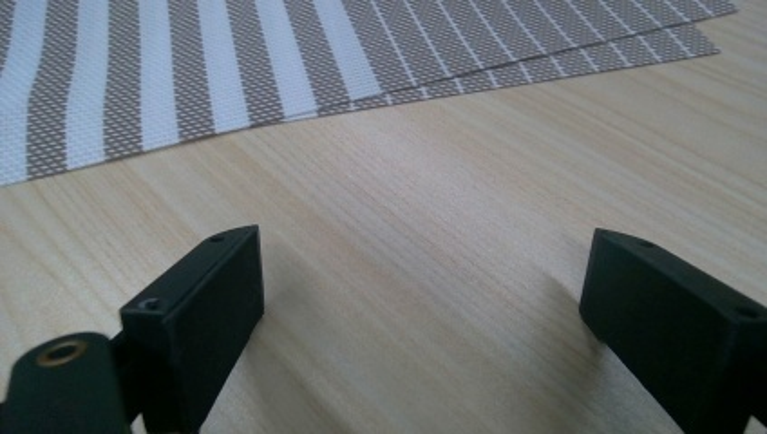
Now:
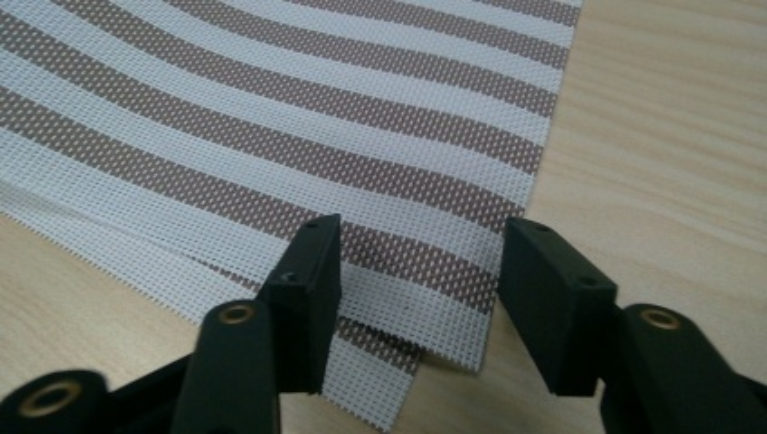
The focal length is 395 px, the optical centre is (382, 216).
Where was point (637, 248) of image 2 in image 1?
out of view
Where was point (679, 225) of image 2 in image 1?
out of view
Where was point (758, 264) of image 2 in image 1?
out of view
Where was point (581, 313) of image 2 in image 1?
on the gripper
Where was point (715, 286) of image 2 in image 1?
out of view
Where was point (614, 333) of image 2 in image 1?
on the gripper
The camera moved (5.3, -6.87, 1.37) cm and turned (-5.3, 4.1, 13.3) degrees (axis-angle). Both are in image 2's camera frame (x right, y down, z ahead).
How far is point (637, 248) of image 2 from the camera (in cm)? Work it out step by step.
Same point in image 1: out of view, so can't triangulate
Estimated depth: about 11.6 cm
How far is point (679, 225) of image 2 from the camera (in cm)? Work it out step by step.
Same point in image 1: out of view, so can't triangulate
Estimated depth: about 11.8 cm
